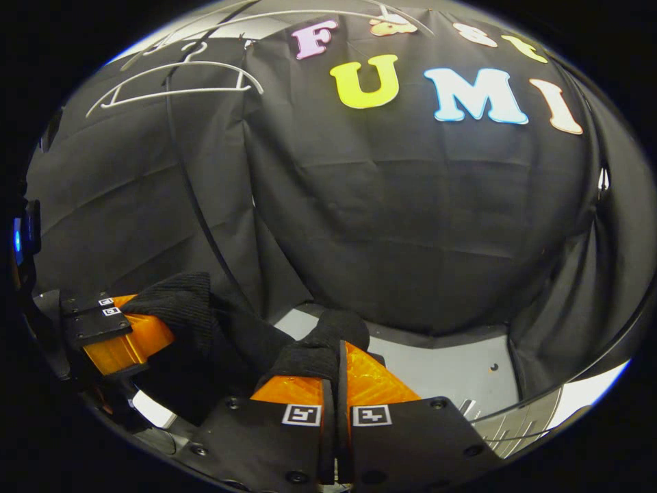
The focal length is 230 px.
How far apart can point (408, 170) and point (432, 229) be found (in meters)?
0.244

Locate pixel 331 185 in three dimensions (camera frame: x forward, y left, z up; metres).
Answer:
(0.807, -0.011, 0.262)

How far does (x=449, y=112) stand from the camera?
529 millimetres

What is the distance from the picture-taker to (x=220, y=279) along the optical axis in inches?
33.70

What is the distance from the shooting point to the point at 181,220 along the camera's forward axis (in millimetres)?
703

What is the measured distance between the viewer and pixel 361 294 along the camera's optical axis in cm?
91.0

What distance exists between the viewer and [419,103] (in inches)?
22.27

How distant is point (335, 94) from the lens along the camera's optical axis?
67.3 centimetres

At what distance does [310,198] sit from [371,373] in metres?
0.827

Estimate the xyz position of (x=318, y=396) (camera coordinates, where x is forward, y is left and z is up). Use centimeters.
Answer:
(7.5, 0.5, -7.5)

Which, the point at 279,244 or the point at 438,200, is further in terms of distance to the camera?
the point at 279,244

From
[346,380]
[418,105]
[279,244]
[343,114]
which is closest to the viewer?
[346,380]

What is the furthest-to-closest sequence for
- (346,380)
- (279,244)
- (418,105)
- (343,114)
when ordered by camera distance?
(279,244) → (343,114) → (418,105) → (346,380)

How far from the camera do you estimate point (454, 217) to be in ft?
2.115

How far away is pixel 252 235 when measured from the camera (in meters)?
0.959

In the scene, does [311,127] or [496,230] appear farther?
[311,127]

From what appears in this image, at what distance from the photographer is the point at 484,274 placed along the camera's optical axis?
2.172ft

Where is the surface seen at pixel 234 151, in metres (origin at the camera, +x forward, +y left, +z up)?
(0.860, 0.436, 0.497)

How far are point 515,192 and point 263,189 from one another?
3.374 ft

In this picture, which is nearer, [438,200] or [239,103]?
[438,200]

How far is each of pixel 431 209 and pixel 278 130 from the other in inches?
28.93

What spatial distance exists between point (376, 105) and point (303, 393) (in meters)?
0.880

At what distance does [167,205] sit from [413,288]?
1021mm
